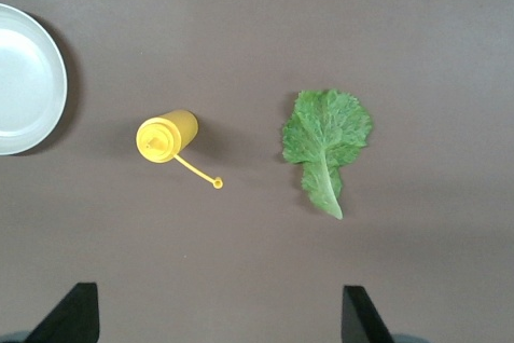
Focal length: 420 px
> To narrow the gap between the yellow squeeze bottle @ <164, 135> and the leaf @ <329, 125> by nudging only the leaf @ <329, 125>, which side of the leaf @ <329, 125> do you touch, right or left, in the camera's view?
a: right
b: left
a
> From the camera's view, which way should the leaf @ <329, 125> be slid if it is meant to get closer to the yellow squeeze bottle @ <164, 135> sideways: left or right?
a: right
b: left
b
